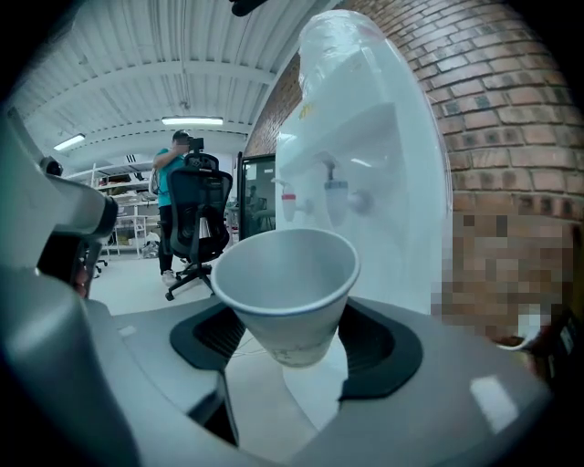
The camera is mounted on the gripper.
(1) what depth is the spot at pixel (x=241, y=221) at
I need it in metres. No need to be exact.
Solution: 0.86 m
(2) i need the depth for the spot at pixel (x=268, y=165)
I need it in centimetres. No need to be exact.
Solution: 80 cm
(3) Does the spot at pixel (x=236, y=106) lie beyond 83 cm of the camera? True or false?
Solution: true
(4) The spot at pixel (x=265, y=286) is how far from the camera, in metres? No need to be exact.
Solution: 0.09 m
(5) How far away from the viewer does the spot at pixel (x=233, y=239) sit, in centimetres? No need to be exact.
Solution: 147 cm
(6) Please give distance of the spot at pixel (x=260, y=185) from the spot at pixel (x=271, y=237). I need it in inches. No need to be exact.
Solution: 32 in
